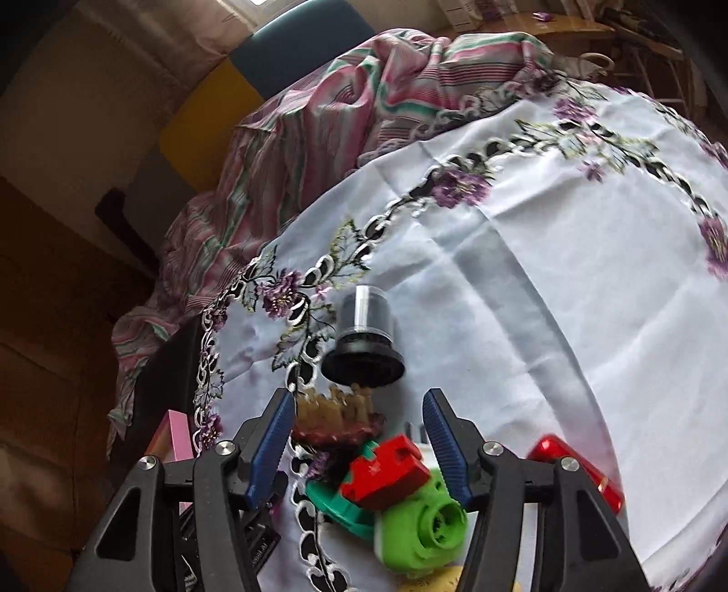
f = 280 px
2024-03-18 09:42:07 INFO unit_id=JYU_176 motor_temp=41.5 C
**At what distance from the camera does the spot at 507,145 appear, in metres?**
0.225 metres.

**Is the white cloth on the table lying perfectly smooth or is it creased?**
The white cloth is creased, with visible fold lines.

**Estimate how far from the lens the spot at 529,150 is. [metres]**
0.209 metres.

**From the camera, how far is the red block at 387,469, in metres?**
0.122 metres.

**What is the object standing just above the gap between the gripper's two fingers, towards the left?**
It is a small clear container with a wide black base.

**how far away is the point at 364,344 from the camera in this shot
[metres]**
0.177 metres.

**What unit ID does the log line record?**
The log line records the unit ID JYU_176.

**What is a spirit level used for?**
A spirit level is used to check whether a surface is perfectly horizontal or vertical.

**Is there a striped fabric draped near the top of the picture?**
Yes, there is.

